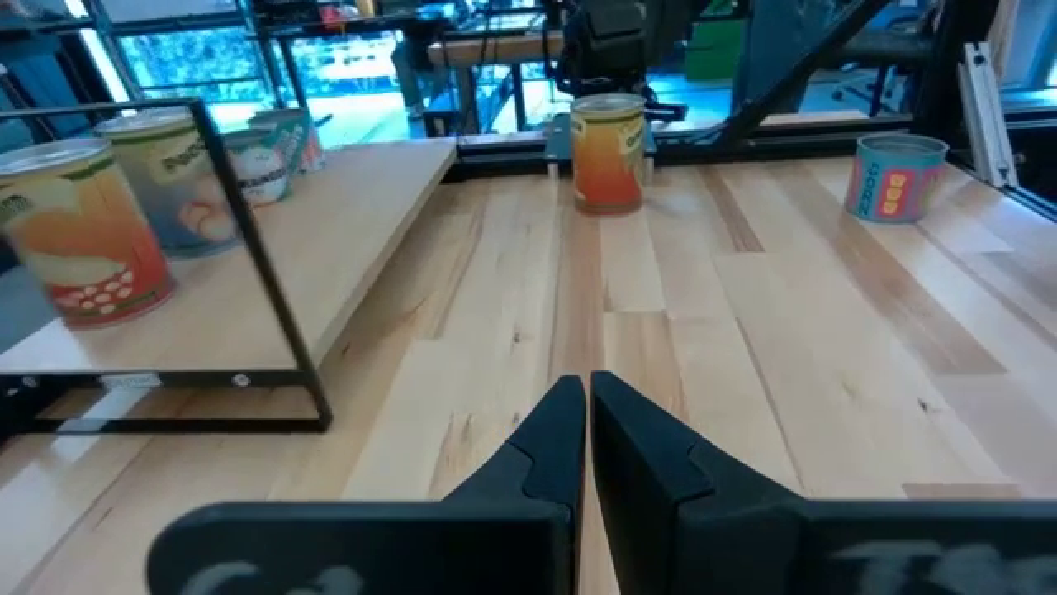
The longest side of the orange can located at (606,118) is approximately 10.6 centimetres.
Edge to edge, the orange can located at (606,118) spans 6.3 centimetres.
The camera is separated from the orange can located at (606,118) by 46.5 centimetres.
